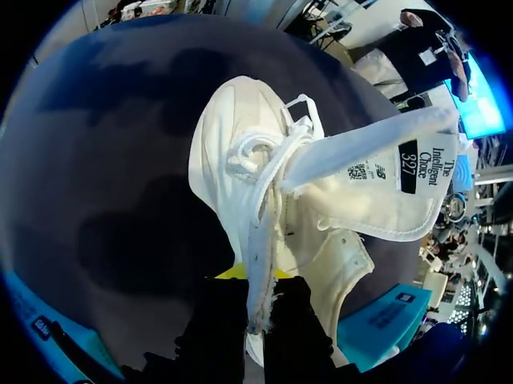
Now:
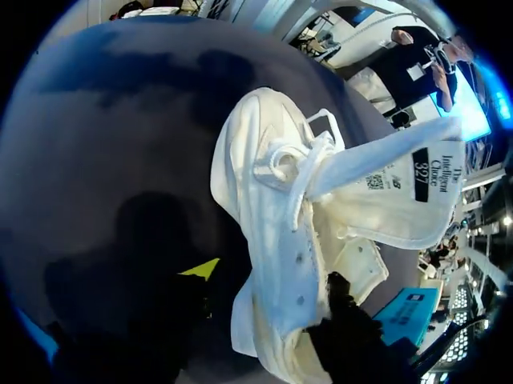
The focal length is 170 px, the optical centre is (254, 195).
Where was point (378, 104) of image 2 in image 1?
[388, 87]
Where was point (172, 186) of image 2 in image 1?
[155, 184]
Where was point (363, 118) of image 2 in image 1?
[366, 103]
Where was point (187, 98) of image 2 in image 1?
[167, 103]
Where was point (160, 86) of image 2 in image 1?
[144, 94]
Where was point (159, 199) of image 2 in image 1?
[145, 196]
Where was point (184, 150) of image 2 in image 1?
[164, 152]
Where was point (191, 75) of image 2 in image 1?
[172, 78]
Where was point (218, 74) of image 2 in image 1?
[198, 72]
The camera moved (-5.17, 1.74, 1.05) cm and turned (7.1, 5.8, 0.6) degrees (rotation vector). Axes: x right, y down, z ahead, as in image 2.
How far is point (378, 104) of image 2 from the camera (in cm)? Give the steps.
Same point in image 1: (388, 87)
Lens distortion: too large to triangulate
Estimated depth: about 77.1 cm
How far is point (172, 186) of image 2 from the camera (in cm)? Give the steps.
Same point in image 1: (155, 184)
Lens distortion: too large to triangulate
Estimated depth: about 14.3 cm
